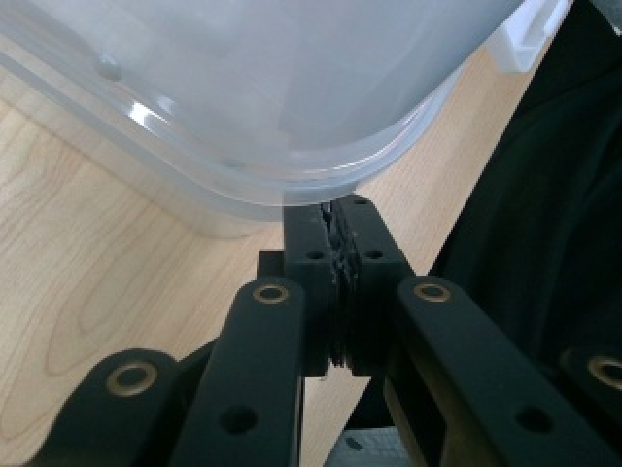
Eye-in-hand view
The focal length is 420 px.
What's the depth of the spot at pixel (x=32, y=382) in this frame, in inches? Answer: 6.8 in
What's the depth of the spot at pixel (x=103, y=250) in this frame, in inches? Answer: 7.4 in
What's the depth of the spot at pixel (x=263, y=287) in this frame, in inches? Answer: 3.1 in
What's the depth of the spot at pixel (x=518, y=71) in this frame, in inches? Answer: 7.0 in
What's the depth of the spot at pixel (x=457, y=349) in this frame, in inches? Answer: 2.4 in
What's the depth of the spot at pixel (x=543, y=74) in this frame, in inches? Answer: 13.9 in
